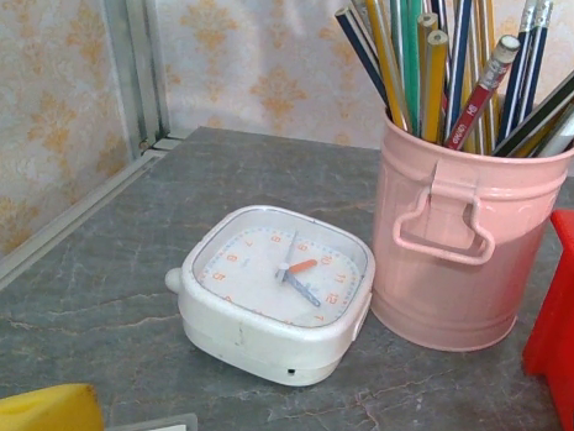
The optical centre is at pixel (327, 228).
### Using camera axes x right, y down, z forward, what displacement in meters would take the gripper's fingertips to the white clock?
(-0.028, -0.005, 0.151)

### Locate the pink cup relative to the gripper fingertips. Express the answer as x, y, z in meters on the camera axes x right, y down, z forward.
(0.058, -0.039, 0.121)

